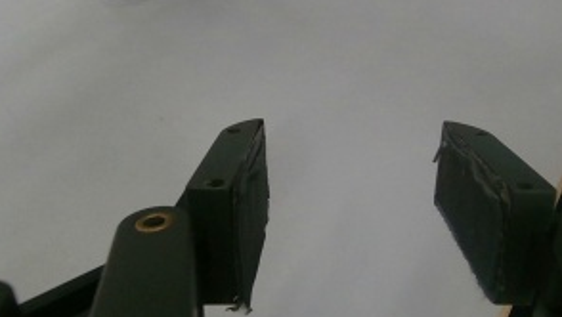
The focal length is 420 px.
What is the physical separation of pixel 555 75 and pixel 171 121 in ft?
0.804

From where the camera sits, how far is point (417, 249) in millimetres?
191

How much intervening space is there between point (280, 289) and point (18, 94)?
5.88 inches

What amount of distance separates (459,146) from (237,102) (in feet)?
0.464

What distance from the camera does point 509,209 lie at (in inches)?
2.86

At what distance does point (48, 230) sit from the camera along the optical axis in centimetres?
17.7

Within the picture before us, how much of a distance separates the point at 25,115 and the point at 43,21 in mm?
57

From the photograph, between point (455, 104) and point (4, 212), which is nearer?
point (4, 212)

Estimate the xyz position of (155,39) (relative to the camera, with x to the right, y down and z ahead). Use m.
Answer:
(-0.066, -0.064, 0.230)

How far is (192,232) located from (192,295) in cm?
1.9

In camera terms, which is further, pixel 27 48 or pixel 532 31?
pixel 532 31

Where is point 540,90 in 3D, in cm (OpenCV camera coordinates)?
(16.7, -4.4, 25.1)

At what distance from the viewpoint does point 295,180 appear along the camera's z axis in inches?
7.88

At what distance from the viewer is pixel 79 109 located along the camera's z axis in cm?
20.4

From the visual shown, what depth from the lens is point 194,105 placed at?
0.213 metres

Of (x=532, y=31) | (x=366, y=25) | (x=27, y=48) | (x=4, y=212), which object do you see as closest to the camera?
(x=4, y=212)

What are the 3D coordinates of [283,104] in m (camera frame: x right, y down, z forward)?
(0.002, -0.029, 0.220)

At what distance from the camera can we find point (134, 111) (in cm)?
20.7

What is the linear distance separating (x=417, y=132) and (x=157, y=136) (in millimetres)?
134

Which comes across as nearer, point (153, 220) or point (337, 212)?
point (153, 220)

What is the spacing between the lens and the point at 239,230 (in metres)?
0.085

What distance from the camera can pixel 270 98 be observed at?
22.1cm

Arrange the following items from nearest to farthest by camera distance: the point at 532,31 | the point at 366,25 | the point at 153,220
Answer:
1. the point at 153,220
2. the point at 366,25
3. the point at 532,31
